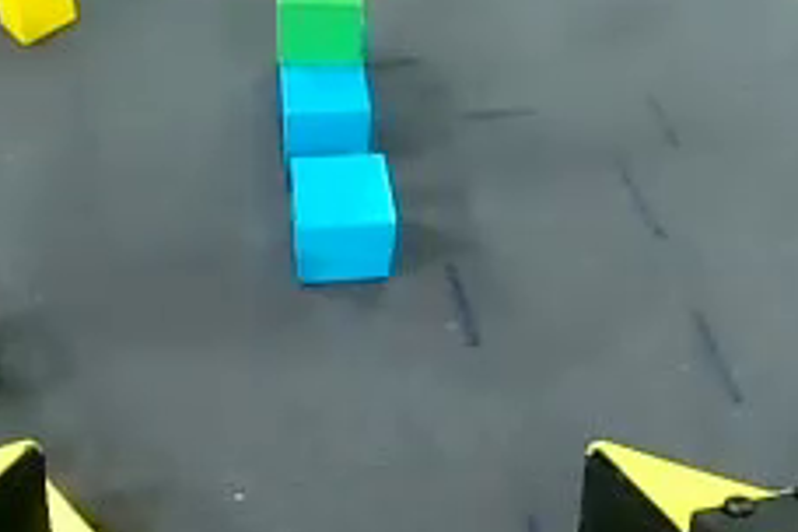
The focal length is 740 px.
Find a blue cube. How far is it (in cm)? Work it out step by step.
Pixel: (344, 204)
Edges: (344, 155), (344, 281)
Span in pixels = 281 - 155 = 126 px
Physical span ≈ 4.0 cm
Depth = focal length * physical span / span in pixels = 740 * 4.0 / 126 = 23.5 cm
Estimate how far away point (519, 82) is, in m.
0.313
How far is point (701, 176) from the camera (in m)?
0.280
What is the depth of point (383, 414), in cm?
21.0
